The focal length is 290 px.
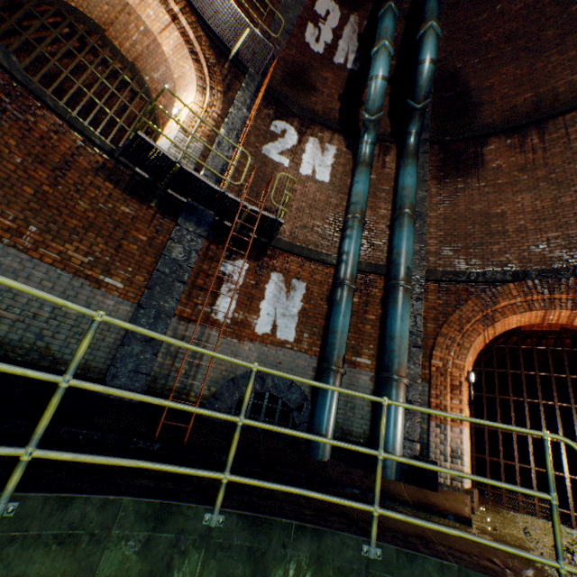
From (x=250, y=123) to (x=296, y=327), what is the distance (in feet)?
16.7

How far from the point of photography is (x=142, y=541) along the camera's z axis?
218 cm

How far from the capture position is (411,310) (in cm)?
682

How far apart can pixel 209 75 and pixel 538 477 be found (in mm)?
22821

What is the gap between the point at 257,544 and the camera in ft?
8.05

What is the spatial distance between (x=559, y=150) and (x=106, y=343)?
11.4 metres

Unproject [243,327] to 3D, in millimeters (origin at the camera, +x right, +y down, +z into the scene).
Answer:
(-1013, 890, 6551)

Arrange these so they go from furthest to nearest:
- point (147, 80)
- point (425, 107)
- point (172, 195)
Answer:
point (147, 80), point (425, 107), point (172, 195)

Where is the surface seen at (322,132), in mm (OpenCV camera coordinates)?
(1109, -5100, 9461)

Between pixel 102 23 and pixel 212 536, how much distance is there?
39.7ft

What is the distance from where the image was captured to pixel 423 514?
418cm

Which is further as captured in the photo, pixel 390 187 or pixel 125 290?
pixel 390 187

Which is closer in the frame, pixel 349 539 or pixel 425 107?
pixel 349 539

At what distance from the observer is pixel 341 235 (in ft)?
26.4

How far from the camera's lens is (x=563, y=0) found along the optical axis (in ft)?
27.5

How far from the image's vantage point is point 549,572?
3678mm

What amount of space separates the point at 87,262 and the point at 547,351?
36.5ft

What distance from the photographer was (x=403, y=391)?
5.81 metres

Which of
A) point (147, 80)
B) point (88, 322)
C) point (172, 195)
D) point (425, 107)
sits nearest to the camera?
point (88, 322)

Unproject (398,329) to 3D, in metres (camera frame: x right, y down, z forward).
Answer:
(2.39, 0.89, 6.25)

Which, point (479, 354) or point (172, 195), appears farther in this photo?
point (479, 354)

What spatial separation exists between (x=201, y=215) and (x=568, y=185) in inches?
343

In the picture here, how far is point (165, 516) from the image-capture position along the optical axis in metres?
2.29
